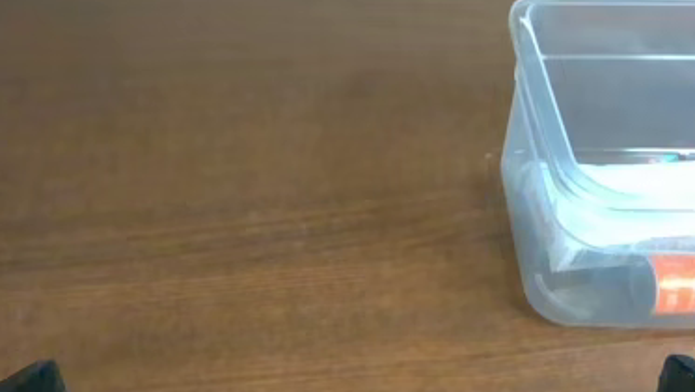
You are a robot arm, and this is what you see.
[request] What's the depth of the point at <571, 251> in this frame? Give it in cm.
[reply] Depth: 24.0 cm.
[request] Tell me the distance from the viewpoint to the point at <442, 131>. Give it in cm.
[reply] Maybe 36.5 cm.
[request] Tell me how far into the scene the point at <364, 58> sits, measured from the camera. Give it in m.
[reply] The camera is 0.413 m from the point at <364, 58>.
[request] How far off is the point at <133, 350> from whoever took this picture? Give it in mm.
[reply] 275 mm from the camera.
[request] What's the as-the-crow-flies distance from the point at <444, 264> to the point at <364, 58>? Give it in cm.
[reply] Around 17.3 cm.
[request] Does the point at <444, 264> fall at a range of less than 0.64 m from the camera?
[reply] yep
